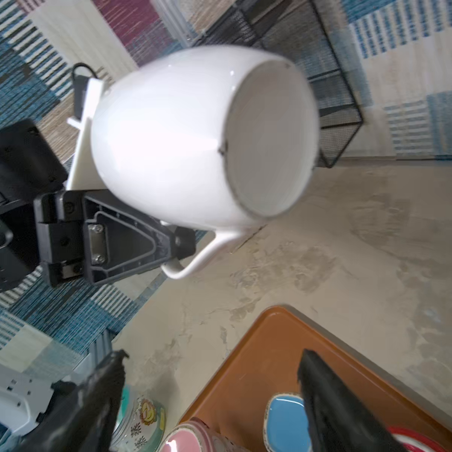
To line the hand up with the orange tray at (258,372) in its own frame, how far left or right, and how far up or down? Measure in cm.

7.4cm to the right / 28.1cm down

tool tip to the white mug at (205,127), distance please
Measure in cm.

7.9cm

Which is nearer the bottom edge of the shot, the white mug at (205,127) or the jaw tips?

the jaw tips

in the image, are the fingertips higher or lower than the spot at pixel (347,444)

higher

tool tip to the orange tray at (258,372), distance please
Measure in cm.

34.6cm

